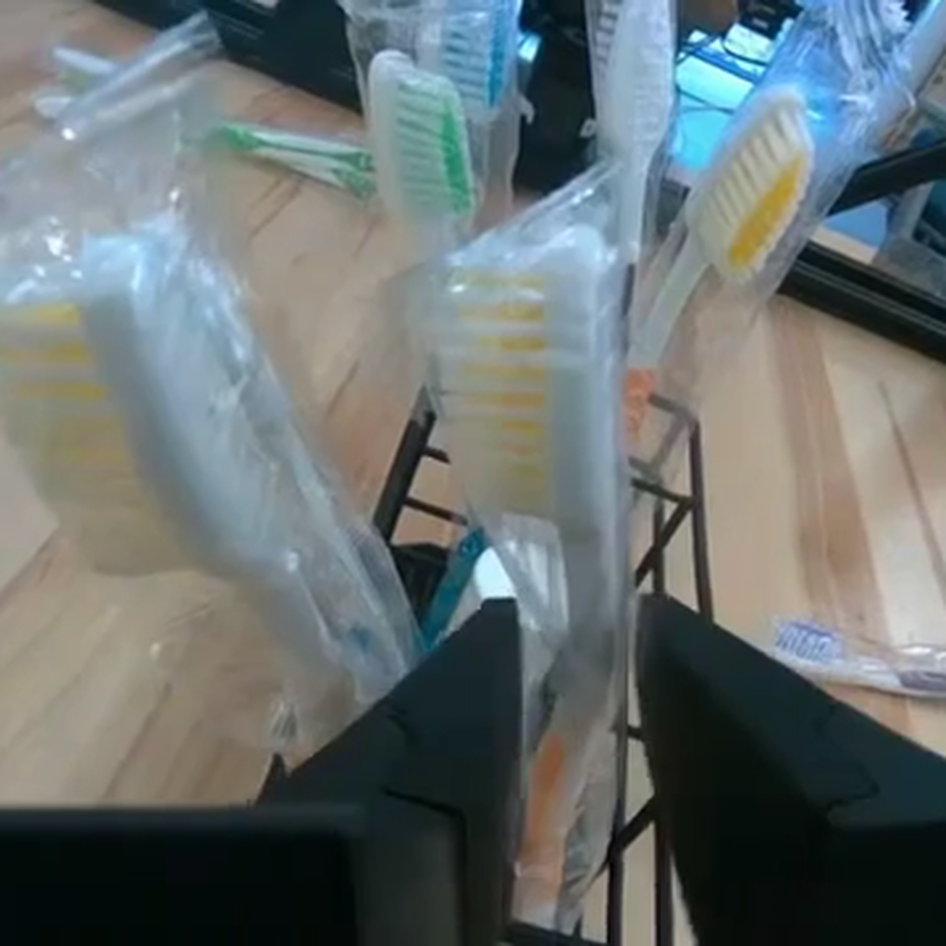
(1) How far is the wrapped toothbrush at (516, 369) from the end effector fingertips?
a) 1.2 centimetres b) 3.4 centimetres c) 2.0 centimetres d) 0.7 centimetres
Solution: b
